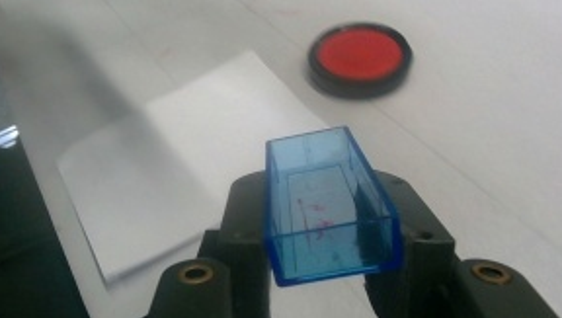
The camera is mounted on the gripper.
[request] What is the depth value of the surface at (x=408, y=149)? A rough figure will do.
[reply] About 247 mm
[request] Report the depth value at the surface at (x=324, y=82). A rough figure will do.
[reply] About 281 mm
[request] Can you tell how far the surface at (x=309, y=229) is from the camera? A rough figure will do.
[reply] About 77 mm
